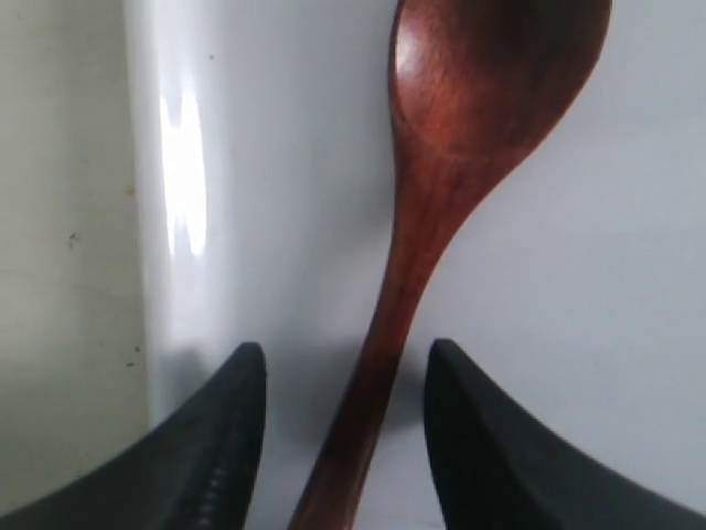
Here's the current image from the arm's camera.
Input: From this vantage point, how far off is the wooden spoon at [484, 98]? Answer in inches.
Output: 4.7 inches.
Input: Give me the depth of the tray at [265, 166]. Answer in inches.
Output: 5.2 inches.
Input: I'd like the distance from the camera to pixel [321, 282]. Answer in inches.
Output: 5.2 inches.
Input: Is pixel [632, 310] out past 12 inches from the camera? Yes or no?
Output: No.
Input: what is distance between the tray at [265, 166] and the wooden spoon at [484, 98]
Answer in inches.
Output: 2.1 inches.
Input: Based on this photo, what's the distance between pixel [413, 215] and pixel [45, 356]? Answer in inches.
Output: 3.9 inches.
